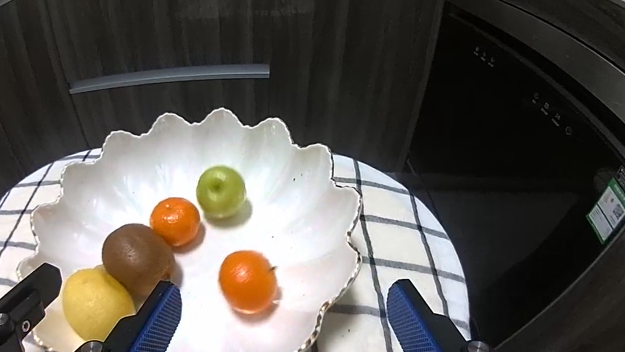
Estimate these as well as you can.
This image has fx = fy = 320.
> For which would a laser rangefinder at the camera measure a shorter light flight time: the built-in appliance @ (x=539, y=146) or the brown kiwi @ (x=137, y=257)?
the brown kiwi
> Which way would you flick the green apple @ (x=220, y=190), left or right from the camera's view, to shrink its gap to the lemon @ (x=94, y=299)?
left
> After a horizontal mirror of the image, is the lemon @ (x=94, y=299) found to the left or right of the built-in appliance @ (x=539, y=146)?
right
> Counting items across the picture from one side, which side, right or left, should you count from for the green apple @ (x=220, y=190) to be counted before the built-in appliance @ (x=539, y=146)?
left
> If each half of the frame held a separate inventory, which half's inventory, left or right, would contain the brown kiwi @ (x=137, y=257)?
left
> If the camera's far clipping plane were pulled steadily inward, which of the brown kiwi @ (x=137, y=257) or the built-in appliance @ (x=539, y=146) would get clipped first?
the built-in appliance
